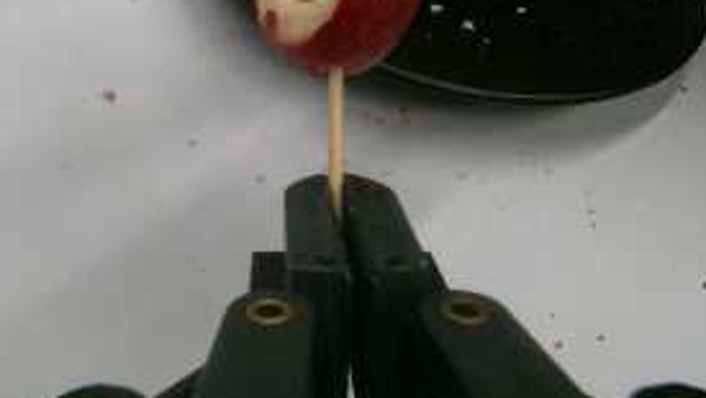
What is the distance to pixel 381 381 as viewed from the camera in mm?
80

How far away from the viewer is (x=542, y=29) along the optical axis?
0.214 meters

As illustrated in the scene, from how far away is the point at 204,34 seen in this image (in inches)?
7.51

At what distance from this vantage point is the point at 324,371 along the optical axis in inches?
3.13

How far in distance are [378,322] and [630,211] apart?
139 mm

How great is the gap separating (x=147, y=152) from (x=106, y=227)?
2.7 cm

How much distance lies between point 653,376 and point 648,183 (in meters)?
0.068

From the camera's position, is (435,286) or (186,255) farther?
(186,255)

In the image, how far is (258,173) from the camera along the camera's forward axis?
0.164 m

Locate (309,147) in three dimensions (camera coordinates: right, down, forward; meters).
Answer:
(-0.014, -0.016, 0.174)

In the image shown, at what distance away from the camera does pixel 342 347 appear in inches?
3.18

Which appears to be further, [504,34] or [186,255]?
[504,34]

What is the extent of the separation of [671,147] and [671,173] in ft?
0.042

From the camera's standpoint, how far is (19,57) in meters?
0.168

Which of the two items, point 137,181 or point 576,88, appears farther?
point 576,88

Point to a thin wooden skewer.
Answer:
(332, 124)

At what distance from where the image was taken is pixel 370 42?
3.67 inches

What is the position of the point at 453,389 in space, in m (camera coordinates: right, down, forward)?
(0.011, 0.021, 0.063)
